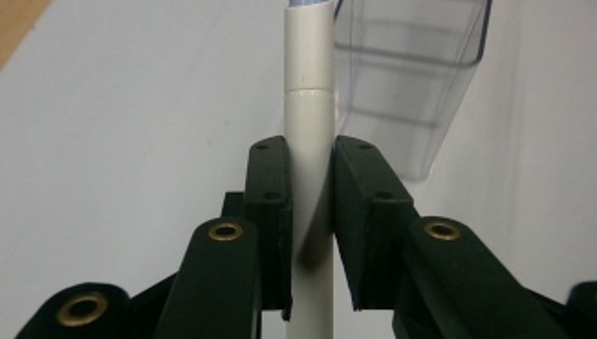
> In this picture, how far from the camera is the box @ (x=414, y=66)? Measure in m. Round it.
Roughly 0.16 m.
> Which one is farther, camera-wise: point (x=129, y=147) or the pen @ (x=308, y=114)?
Point (x=129, y=147), by depth.
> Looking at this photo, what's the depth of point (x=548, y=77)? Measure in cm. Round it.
Its depth is about 27 cm.
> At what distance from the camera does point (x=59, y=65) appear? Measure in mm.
Its depth is about 327 mm.
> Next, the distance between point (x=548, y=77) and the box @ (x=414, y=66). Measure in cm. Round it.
~16 cm
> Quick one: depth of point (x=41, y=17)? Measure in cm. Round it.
Looks like 36 cm.
